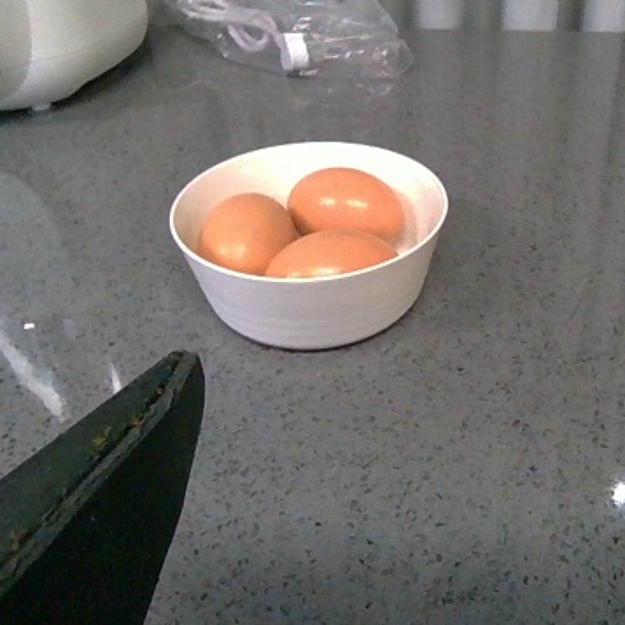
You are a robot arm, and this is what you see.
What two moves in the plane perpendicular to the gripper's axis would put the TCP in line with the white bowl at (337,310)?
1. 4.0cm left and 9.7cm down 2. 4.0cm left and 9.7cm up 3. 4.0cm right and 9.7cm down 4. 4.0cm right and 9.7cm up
1
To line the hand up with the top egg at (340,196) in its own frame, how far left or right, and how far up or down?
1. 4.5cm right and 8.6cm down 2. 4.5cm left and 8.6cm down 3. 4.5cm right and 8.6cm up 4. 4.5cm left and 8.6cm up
2
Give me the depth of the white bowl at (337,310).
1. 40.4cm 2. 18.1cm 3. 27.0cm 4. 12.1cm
3
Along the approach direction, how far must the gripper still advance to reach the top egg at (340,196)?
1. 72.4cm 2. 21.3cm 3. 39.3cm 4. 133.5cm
2
